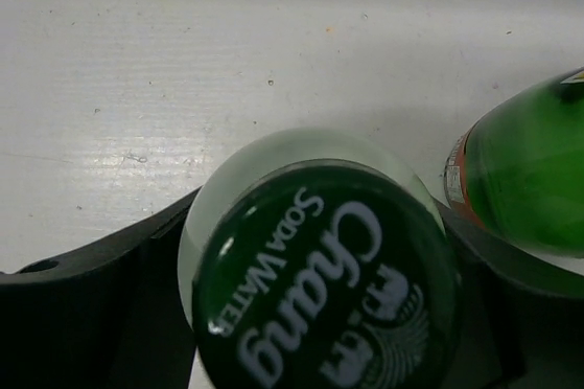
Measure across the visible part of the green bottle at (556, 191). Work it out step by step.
Physical size ≈ 6.0 cm
Edge pixels: (556, 78), (556, 254)
Size in pixels = 254 - 78 = 176 px
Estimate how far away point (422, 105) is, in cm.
21.9
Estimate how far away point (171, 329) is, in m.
0.10
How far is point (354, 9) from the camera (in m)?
0.22
